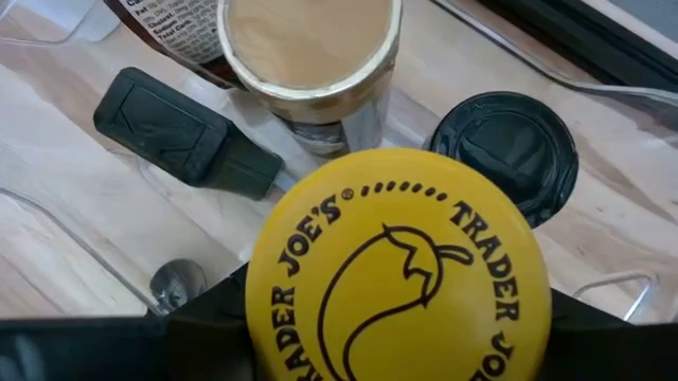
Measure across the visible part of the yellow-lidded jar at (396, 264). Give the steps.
True span: about 4.6 cm
Edge pixels: (249, 264), (543, 264)
Span in the image = 543 - 249 = 294 px
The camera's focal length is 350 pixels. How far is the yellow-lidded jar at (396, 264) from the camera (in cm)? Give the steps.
Depth = focal length * true span / span in the image = 350 * 4.6 / 294 = 5.5 cm
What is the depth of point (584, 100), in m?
0.209
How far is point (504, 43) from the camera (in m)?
0.216
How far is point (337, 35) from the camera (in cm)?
10.5
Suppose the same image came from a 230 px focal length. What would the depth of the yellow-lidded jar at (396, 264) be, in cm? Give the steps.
Depth = focal length * true span / span in the image = 230 * 4.6 / 294 = 3.6 cm
